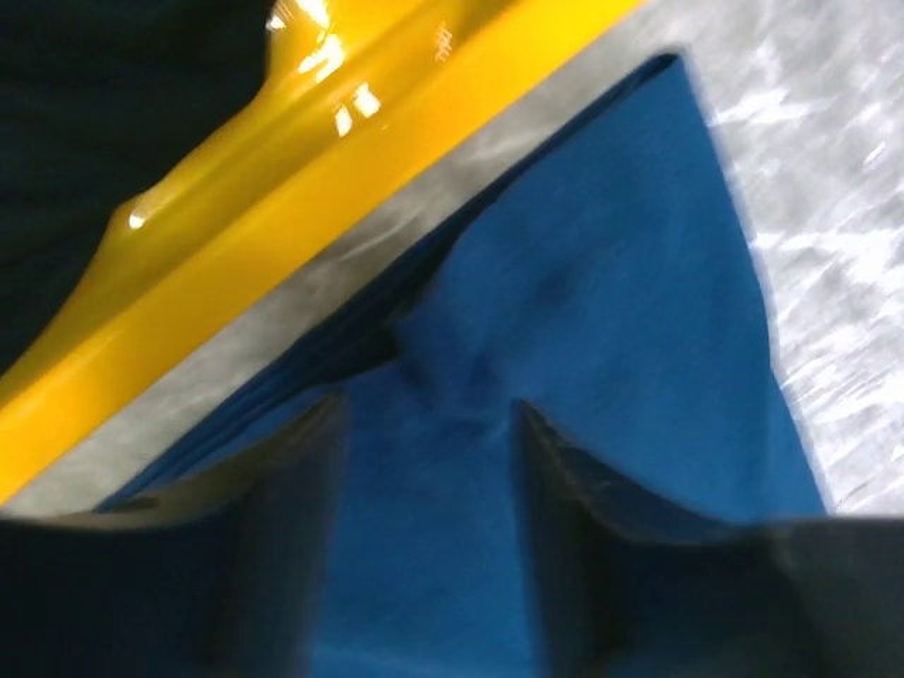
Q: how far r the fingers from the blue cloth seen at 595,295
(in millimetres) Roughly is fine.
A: Roughly 70 millimetres.
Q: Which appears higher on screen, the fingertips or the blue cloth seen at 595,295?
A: The blue cloth seen at 595,295.
